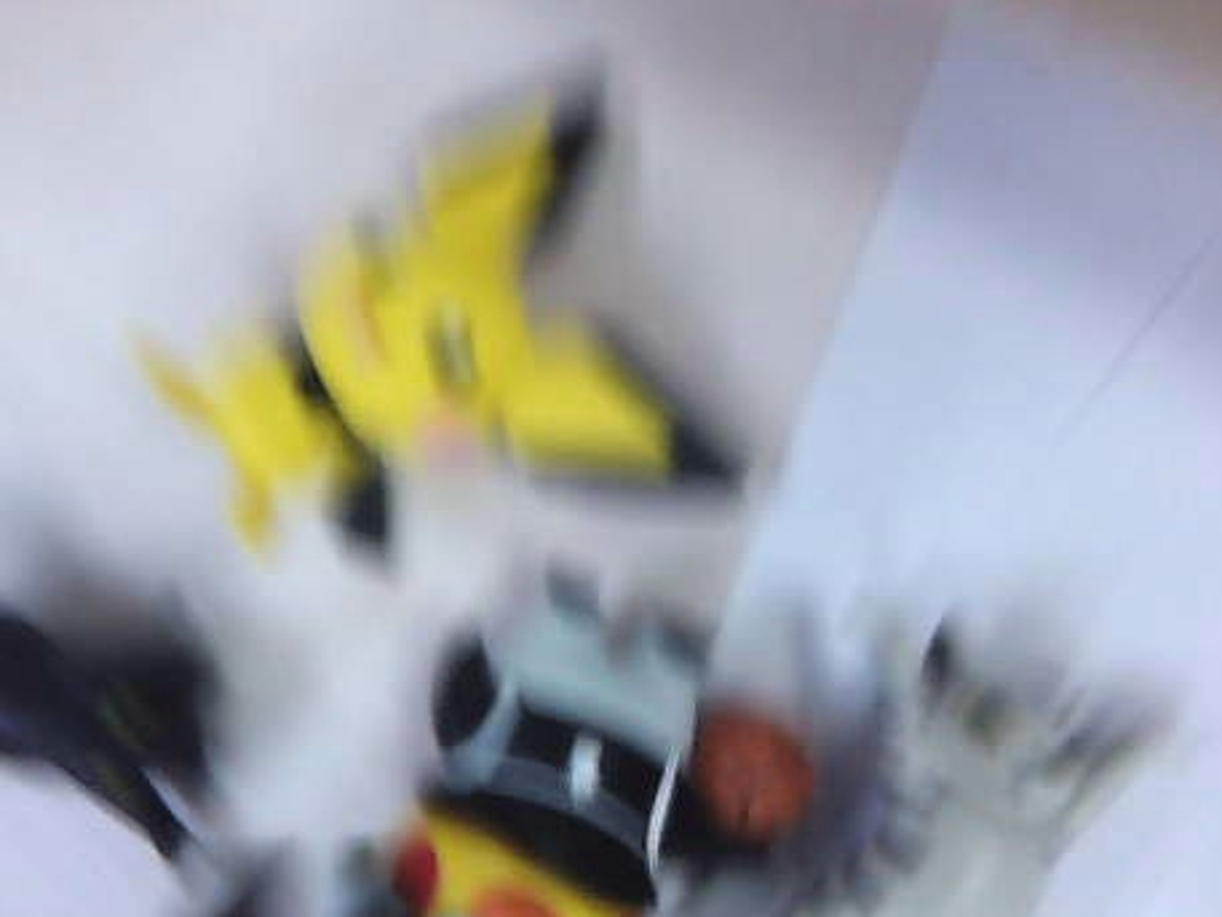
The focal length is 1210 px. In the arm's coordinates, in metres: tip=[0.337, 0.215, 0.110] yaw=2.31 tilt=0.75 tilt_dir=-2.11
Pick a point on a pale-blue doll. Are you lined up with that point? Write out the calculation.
Pale-blue doll: at (576, 798)
Where the gripper would land, going straight down: (492, 758)
Gap right in the image ≈ 0.011 m
Gap up in the image ≈ -0.003 m
Image right, in the arm's axes = (cos(yaw), sin(yaw)) = (cos(2.31), sin(2.31)) = (-0.674, 0.739)
Image up, in the arm's axes = (-sin(yaw), cos(yaw)) = (-0.739, -0.674)
Move = gap right · image right + gap up · image up = 0.011 · (-0.674, 0.739) + (-0.003) · (-0.739, -0.674) = (-0.005, 0.010) m
Goal = tip + move = (0.337, 0.215) + (-0.005, 0.010) = (0.332, 0.225) m
Distance to move = √((-0.005)² + 0.010²) = 0.011 m
Lined up (within 0.02 m)? 0.011 < 0.02, so yes
